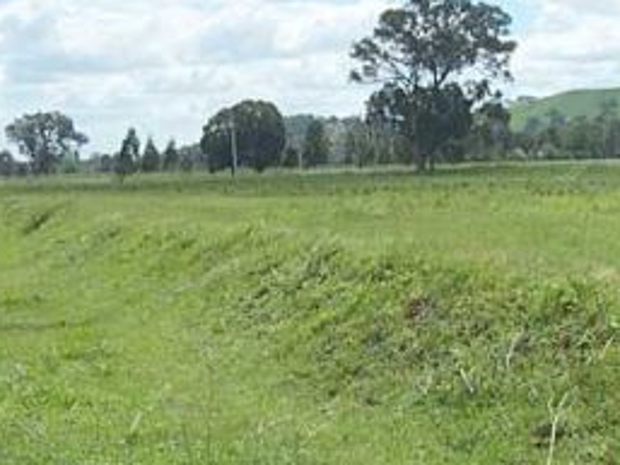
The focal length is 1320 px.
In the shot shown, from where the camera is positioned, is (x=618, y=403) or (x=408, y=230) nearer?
(x=618, y=403)

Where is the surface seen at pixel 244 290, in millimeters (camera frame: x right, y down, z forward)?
(-975, 878, 19922)

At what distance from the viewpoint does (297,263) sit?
1950 centimetres

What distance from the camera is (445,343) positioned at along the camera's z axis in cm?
1376

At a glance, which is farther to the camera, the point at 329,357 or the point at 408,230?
the point at 408,230

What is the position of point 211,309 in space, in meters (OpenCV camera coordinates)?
(-1.48, 1.16, 19.85)

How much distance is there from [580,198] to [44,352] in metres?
23.8

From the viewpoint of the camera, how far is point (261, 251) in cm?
2169

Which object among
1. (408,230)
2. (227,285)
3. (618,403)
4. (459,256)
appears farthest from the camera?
(408,230)

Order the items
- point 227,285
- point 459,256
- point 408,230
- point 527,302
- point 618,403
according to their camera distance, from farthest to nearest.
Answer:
point 408,230 > point 227,285 > point 459,256 > point 527,302 > point 618,403

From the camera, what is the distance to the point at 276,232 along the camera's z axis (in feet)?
75.3

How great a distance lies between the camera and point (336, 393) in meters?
13.8

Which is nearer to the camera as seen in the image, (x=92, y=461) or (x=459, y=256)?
(x=92, y=461)

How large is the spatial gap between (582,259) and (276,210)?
2037 cm

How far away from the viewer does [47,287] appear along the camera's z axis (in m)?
26.7

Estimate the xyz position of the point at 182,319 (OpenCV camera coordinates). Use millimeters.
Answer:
(-1924, 1318, 20001)

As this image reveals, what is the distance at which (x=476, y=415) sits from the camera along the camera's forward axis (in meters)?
11.8

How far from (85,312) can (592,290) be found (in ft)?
36.3

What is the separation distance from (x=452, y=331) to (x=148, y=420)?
3313mm

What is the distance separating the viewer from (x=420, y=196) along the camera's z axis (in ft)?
149

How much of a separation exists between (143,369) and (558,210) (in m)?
17.5

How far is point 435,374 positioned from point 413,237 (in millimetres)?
8451

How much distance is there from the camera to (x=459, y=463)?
10.9 meters
